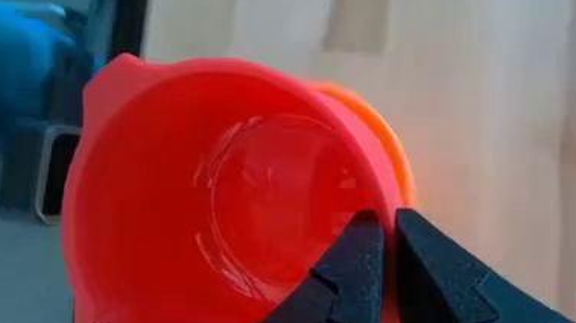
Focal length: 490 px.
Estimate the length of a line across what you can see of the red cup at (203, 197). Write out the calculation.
True size ≈ 7.9 cm
Endpoints: (66, 192), (405, 205)
Size in the image = √((405 − 66)² + (205 − 192)²) = 339 px
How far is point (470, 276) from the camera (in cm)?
7.3
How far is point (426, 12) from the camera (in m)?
0.235
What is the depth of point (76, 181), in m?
0.114
